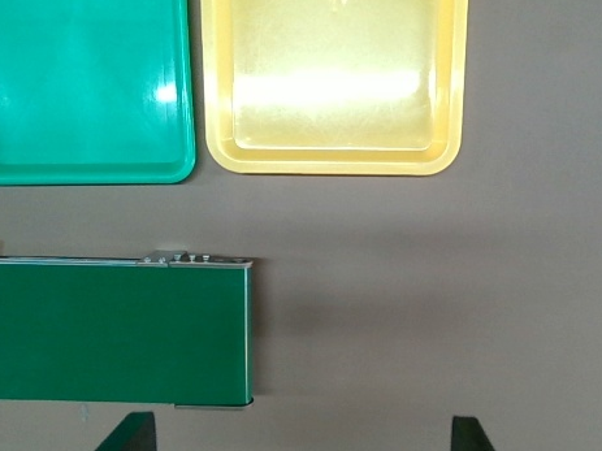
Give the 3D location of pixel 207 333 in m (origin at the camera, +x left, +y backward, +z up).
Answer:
(0.096, -0.525, -0.112)

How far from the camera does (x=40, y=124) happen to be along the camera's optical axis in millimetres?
574

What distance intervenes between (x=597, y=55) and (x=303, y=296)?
0.413m

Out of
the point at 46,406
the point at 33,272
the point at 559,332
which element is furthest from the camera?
the point at 46,406

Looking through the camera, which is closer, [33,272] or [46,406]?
[33,272]

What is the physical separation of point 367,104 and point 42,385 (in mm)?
454

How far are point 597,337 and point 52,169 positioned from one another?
2.119ft

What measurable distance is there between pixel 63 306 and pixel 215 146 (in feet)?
0.740

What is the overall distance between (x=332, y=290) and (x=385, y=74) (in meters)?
0.244

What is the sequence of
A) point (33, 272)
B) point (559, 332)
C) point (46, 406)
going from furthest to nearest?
1. point (46, 406)
2. point (559, 332)
3. point (33, 272)

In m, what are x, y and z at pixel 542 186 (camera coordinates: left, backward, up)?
(-0.268, -0.539, 0.043)

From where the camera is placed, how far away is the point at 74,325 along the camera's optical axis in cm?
53.1

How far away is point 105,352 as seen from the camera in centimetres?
53.3

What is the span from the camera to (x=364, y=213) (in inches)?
22.01

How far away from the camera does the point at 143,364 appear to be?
1.748 feet

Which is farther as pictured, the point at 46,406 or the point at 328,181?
the point at 46,406

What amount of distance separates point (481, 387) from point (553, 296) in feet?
0.449

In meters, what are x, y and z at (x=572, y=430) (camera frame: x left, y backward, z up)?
(-0.332, -0.577, -0.251)

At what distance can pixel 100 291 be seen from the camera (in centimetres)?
52.4

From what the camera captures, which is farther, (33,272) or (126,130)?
(126,130)

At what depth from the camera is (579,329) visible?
1.834ft

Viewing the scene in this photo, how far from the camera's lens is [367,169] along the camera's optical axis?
0.530 meters

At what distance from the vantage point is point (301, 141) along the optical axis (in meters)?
0.555
